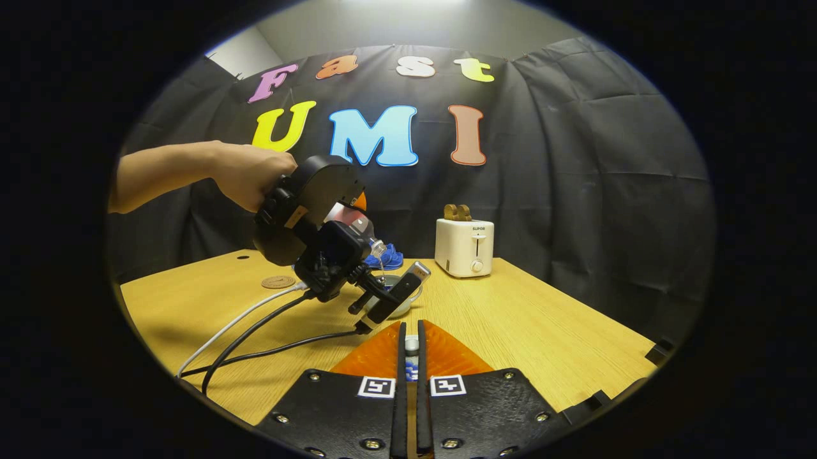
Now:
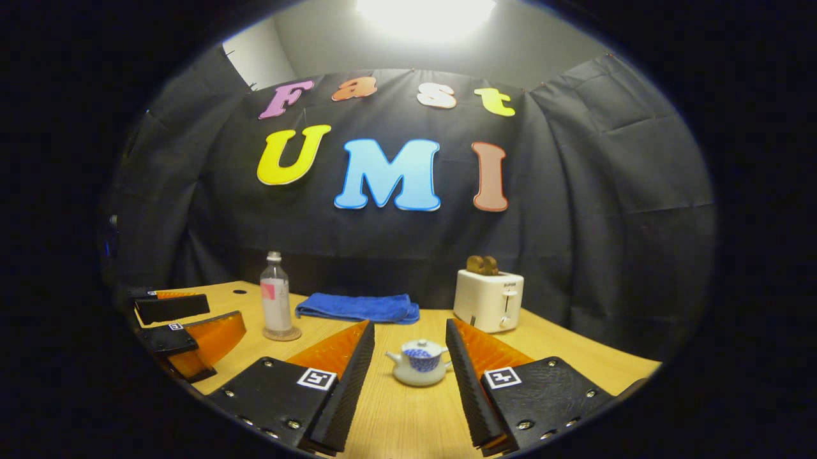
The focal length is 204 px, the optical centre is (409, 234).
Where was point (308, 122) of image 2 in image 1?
[295, 100]
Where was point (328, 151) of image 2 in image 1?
[315, 123]
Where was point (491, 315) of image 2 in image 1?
[463, 259]
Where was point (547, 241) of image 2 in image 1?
[526, 195]
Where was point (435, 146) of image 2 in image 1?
[413, 110]
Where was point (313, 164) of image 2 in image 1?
[301, 135]
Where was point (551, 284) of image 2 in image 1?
[530, 237]
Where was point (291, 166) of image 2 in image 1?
[281, 140]
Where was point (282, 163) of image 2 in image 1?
[273, 138]
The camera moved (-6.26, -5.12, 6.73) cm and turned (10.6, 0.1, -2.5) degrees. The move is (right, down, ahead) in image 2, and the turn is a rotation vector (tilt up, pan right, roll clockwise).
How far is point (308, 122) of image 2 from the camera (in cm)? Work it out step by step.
In image 1: (295, 100)
Lens distortion: too large to triangulate
Depth by eye ≈ 68.2 cm
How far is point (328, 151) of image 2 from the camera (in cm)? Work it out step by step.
In image 1: (315, 123)
Lens distortion: too large to triangulate
Depth by eye ≈ 67.4 cm
